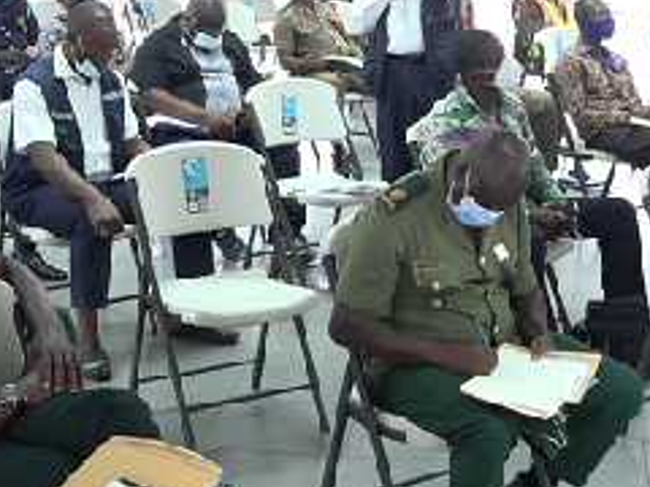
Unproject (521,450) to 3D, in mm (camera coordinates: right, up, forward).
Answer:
(583, -615, 3662)

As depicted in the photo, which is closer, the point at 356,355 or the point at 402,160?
the point at 356,355

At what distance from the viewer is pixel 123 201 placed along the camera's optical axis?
4.60 meters

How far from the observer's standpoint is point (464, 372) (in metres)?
2.91

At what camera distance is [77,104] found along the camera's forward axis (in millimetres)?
4693

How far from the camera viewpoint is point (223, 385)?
4.41 m

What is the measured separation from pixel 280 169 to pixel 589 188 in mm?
1706

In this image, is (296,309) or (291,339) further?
(291,339)

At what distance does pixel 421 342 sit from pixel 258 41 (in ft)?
21.8

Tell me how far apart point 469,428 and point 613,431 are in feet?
1.48

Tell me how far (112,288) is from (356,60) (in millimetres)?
2963

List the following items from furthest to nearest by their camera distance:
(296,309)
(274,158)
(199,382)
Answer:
(274,158) → (199,382) → (296,309)

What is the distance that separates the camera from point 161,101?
565 cm

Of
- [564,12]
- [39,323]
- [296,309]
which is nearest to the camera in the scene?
[39,323]

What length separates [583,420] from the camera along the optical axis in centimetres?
299

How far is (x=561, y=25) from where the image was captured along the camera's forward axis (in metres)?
8.51

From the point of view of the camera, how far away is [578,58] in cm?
615

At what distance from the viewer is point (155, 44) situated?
5.76 metres

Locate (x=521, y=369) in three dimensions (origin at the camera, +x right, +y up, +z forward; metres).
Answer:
(0.47, -0.30, 2.93)

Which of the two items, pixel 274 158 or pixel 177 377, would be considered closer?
pixel 177 377

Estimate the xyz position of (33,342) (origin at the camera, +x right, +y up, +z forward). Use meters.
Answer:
(-0.64, -0.22, 2.81)

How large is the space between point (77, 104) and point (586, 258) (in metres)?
2.57

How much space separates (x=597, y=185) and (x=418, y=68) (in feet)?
4.36
